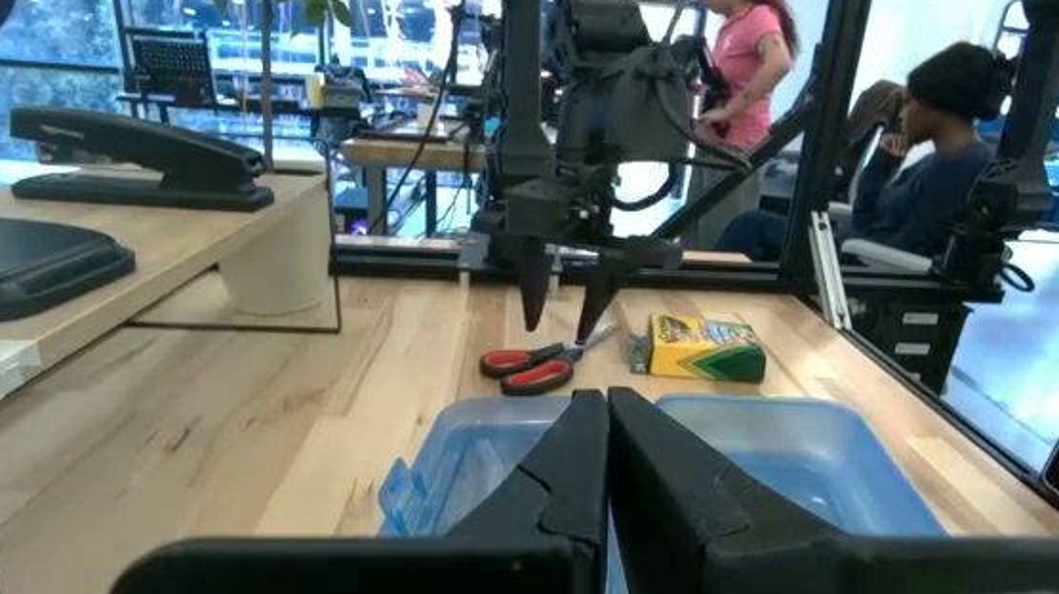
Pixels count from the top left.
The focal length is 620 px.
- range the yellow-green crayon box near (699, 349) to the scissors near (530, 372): 0.15 m
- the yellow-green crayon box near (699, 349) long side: 0.12 m
